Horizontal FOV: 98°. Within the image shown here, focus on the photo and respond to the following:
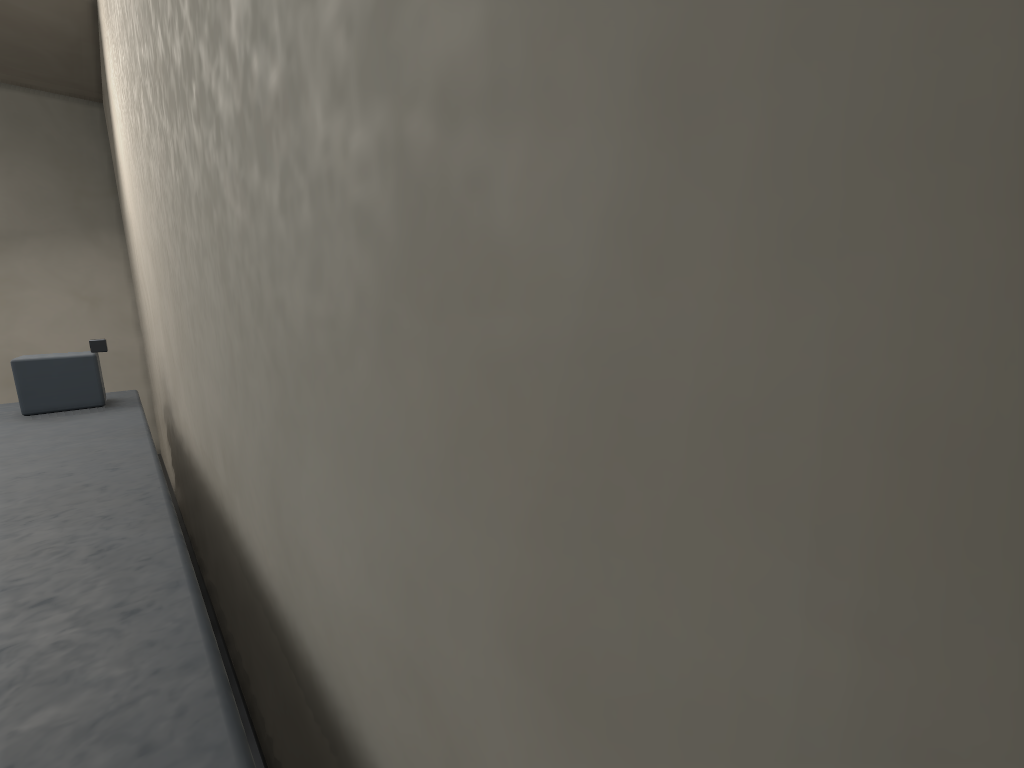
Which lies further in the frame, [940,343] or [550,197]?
[550,197]

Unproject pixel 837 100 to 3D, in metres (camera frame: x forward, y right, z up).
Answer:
(0.112, 0.082, 0.071)

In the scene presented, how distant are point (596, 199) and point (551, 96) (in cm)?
4.9

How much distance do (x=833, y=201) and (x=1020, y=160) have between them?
32mm

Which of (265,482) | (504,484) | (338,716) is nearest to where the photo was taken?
(504,484)

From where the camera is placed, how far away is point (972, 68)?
0.310 ft

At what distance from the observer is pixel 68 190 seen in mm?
3295

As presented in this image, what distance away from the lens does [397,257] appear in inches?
11.46

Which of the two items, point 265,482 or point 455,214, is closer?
point 455,214

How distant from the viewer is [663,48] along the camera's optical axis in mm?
143

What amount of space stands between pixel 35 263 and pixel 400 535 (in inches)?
178.04

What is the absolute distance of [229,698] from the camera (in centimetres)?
47.4

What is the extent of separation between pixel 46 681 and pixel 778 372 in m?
0.78

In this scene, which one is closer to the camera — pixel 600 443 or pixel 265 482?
pixel 600 443

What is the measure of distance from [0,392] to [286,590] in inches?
162.51

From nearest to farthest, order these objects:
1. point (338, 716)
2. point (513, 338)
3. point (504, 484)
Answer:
point (513, 338), point (504, 484), point (338, 716)

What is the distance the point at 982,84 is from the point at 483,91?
0.580 feet

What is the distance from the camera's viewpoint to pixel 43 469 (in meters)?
1.22

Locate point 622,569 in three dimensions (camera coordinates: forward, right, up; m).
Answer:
(0.184, 0.045, -0.076)

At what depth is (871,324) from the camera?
11.3 centimetres

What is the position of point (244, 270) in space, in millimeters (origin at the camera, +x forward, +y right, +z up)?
(620, -370, 157)

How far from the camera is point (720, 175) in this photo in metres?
0.14

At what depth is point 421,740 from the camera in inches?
14.44
